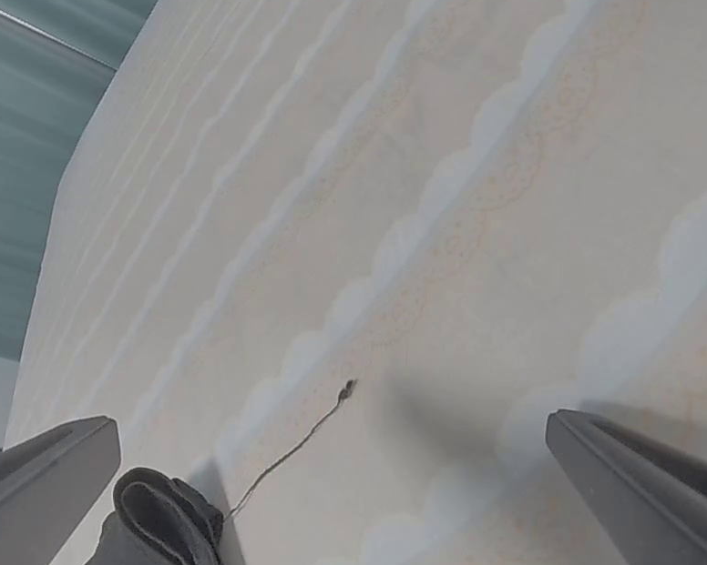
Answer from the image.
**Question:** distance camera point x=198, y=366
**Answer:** Approx. 24.5 cm

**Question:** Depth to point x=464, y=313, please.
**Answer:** Approx. 13.7 cm

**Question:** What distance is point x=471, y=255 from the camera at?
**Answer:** Approx. 14.0 cm

